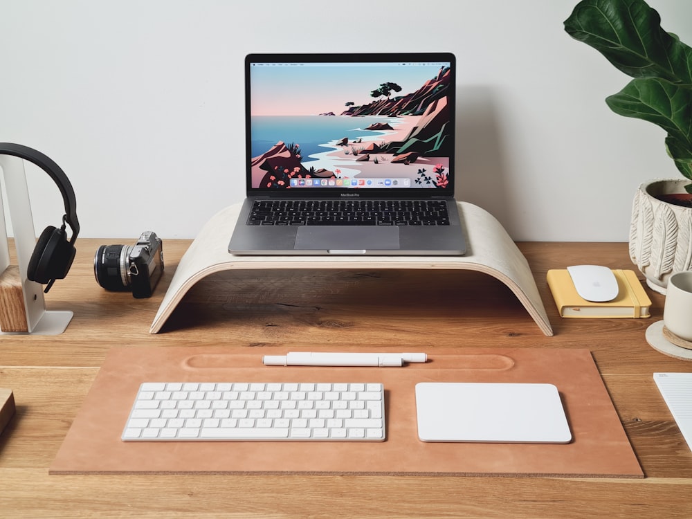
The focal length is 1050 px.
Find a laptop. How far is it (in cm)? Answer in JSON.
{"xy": [349, 156], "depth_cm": 147.9}
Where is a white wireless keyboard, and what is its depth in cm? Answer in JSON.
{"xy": [256, 413], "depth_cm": 120.0}
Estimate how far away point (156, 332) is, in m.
1.37
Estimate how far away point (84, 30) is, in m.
1.53
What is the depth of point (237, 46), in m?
1.54
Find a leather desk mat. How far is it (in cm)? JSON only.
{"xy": [348, 459], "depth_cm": 114.9}
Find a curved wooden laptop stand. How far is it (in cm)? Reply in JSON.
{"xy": [476, 257], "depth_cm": 134.9}
